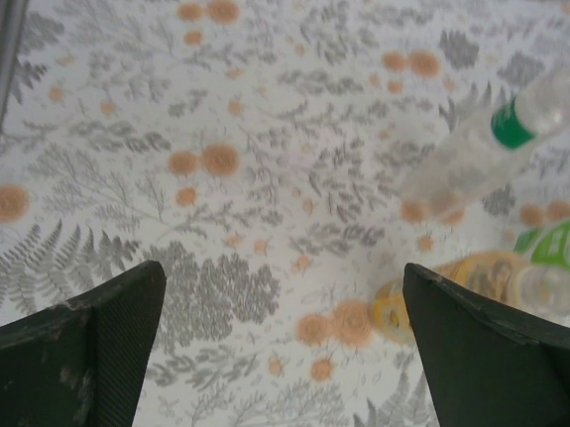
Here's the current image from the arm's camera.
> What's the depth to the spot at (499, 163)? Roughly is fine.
0.31 m
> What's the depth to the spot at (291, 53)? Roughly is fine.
0.48 m
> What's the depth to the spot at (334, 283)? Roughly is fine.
0.40 m
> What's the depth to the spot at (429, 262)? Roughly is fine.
0.42 m
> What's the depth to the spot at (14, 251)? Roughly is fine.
0.37 m
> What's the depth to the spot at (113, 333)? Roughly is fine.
0.10 m
